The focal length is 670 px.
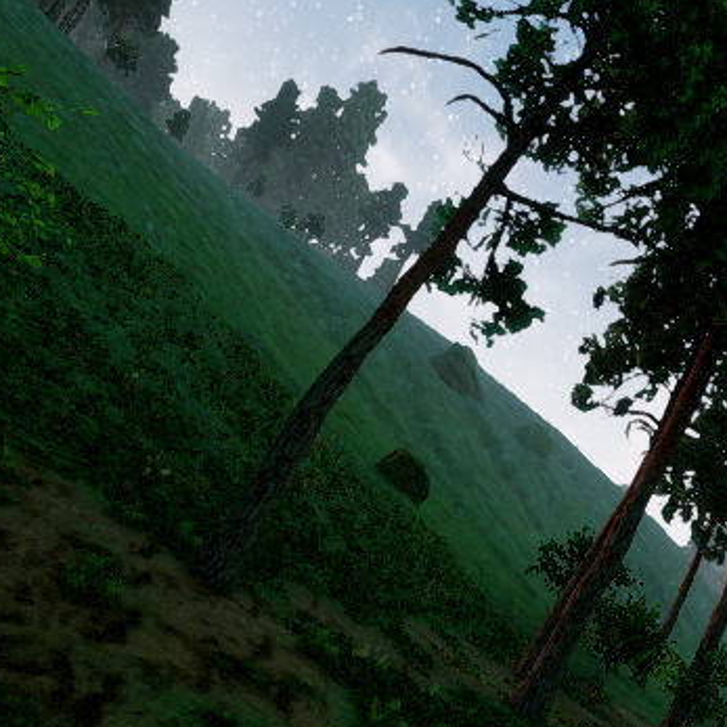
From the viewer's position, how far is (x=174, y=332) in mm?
29575

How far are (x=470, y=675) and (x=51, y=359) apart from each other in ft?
47.1

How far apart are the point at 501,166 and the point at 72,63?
67.4 m

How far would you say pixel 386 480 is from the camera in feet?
139

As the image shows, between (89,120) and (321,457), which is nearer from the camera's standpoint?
(321,457)

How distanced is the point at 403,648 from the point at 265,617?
6.33m

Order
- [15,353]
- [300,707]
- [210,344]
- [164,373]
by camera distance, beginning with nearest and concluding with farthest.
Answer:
1. [300,707]
2. [15,353]
3. [164,373]
4. [210,344]

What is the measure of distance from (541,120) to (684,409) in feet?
28.2

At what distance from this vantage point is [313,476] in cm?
2891

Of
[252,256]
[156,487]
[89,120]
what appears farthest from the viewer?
[252,256]

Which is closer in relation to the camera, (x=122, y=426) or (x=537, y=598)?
(x=122, y=426)

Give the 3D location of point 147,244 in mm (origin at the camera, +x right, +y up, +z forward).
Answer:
(-10382, 5519, 37564)

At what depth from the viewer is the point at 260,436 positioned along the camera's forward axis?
2757cm

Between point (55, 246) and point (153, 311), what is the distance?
3909 mm

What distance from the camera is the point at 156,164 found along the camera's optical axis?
236 feet

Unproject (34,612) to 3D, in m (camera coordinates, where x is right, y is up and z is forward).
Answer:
(-3.29, -2.58, 7.11)

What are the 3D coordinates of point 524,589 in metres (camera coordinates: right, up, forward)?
(14.47, -20.37, 56.57)

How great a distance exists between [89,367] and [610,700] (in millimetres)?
30086

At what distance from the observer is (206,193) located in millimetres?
83889

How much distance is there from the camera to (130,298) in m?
28.6

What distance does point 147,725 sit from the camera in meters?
5.93

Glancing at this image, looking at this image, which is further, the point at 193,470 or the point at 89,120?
the point at 89,120

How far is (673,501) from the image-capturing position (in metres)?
24.4
